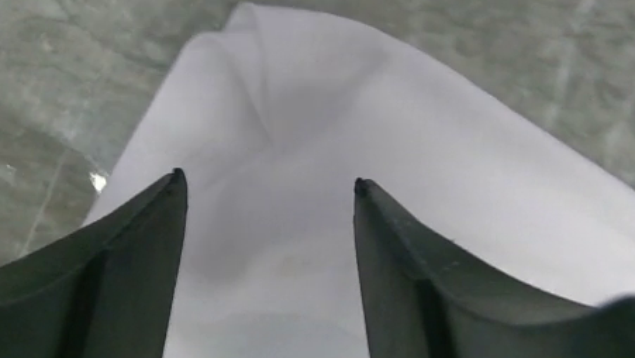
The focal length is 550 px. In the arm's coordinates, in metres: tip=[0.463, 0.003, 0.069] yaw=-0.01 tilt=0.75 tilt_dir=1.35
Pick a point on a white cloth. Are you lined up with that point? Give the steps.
White cloth: pixel (287, 105)
Where the gripper would land if lowered vertically: (246, 148)
Gap right in the image: about 0.016 m
Gap up in the image: about 0.015 m
Image right, in the arm's axes = (cos(yaw), sin(yaw)) = (cos(-0.01), sin(-0.01)) = (1.000, -0.010)
Image up, in the arm's axes = (-sin(yaw), cos(yaw)) = (0.010, 1.000)
Move = gap right * image right + gap up * image up = 0.016 * (1.000, -0.010) + 0.015 * (0.010, 1.000) = (0.016, 0.015) m
Goal = tip + move = (0.463, 0.003) + (0.016, 0.015) = (0.479, 0.018) m
Length of the move = sqrt(0.016^2 + 0.015^2) = 0.022 m
Lined up (within 0.02 m)? 0.022 >= 0.02, so no
